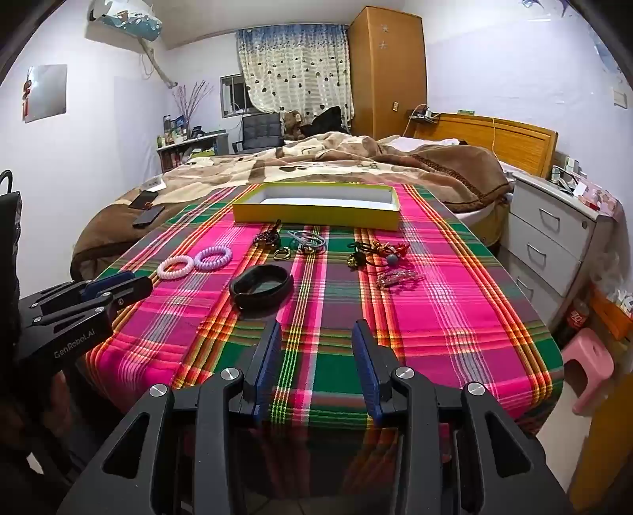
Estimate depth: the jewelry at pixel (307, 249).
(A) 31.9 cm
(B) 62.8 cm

A

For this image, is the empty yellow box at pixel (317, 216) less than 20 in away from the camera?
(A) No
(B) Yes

B

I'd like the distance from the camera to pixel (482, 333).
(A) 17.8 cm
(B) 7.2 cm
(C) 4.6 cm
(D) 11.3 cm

A

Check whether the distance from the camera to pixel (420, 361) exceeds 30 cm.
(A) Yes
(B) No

B

